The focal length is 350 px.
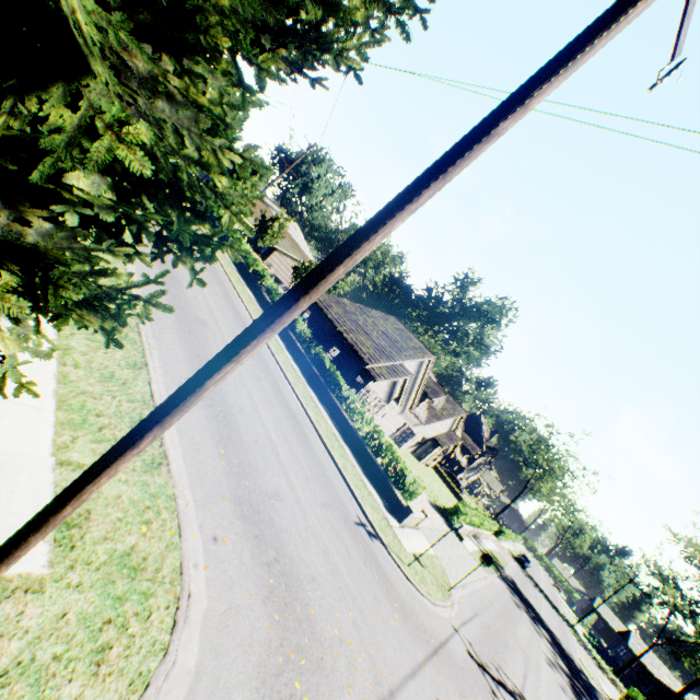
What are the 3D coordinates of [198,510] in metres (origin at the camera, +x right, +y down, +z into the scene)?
(-2.77, 2.93, 6.41)

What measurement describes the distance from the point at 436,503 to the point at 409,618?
20793 mm

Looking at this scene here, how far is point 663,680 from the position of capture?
175ft

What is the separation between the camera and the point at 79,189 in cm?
326

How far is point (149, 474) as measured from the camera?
591cm

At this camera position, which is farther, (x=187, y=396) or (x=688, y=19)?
(x=688, y=19)

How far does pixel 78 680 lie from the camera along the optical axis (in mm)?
3361

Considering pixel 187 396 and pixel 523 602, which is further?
pixel 523 602

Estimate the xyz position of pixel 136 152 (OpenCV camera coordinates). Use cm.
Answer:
(-132, -122, 216)

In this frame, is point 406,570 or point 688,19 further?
point 406,570

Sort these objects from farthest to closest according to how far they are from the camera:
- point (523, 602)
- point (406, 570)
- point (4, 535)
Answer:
1. point (523, 602)
2. point (406, 570)
3. point (4, 535)

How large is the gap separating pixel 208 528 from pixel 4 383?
396 centimetres

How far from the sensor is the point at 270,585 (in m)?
6.52

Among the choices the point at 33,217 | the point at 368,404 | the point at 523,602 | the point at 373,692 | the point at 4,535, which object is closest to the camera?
the point at 33,217

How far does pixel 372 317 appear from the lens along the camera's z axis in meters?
29.8

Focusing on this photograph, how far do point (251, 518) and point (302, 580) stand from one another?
1.68 m

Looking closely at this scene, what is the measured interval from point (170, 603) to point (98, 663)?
108cm

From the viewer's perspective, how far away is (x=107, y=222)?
382cm

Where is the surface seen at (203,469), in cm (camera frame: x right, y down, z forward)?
(-308, 252, 738)

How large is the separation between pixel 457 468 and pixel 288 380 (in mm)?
48665

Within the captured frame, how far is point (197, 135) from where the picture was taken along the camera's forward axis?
10.4ft

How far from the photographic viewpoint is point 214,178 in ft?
10.6

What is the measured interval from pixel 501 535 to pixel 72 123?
62732 mm
